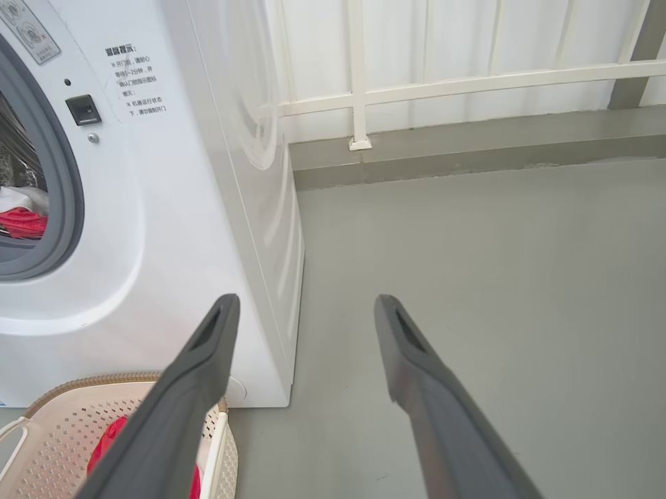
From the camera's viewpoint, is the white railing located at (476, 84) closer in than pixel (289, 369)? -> No
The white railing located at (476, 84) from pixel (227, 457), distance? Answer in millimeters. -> 1096 mm
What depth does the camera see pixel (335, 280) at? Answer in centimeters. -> 72.6 cm
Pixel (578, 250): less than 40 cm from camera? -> No
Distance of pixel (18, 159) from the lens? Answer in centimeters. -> 51.5 cm
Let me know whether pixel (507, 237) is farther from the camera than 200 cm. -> No
